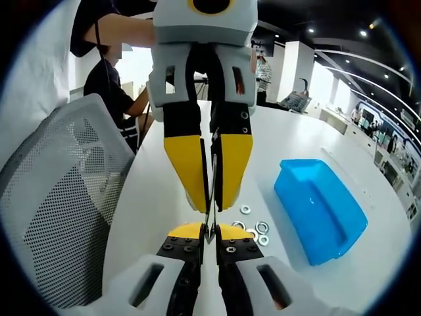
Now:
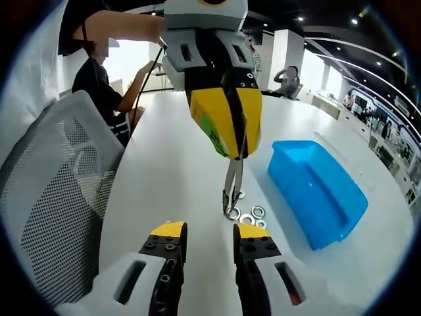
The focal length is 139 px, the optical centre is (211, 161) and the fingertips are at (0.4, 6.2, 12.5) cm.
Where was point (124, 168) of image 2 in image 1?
[134, 174]
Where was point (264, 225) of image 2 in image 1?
[267, 240]
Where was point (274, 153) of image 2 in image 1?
[281, 171]
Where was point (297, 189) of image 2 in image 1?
[301, 207]
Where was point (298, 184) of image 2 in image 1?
[302, 202]
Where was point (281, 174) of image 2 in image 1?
[286, 192]
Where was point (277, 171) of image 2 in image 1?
[283, 189]
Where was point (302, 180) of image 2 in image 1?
[306, 198]
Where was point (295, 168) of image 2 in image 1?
[300, 187]
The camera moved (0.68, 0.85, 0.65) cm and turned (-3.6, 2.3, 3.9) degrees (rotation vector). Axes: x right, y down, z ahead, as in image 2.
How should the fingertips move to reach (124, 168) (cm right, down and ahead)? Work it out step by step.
Same point in image 1: (134, 174)
Lens distortion: too large to triangulate
Depth by eye ≈ 20.1 cm
Right of the camera ≈ -14.5 cm
Down from the camera ≈ 1.2 cm
Offset = (right, down, depth) - fingertips = (-14.5, 1.2, 20.1) - (0.4, 6.2, 12.5) = (-14.9, -5.0, 7.6) cm
Would closing now pinch that exact spot? no
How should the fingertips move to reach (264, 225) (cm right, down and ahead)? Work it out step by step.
Same point in image 1: (267, 240)
Lens distortion: too large to triangulate
Depth by eye ≈ 14.4 cm
Right of the camera ≈ 6.3 cm
Down from the camera ≈ 7.6 cm
Offset = (right, down, depth) - fingertips = (6.3, 7.6, 14.4) - (0.4, 6.2, 12.5) = (5.9, 1.4, 1.9) cm
Would closing now pinch that exact spot? no
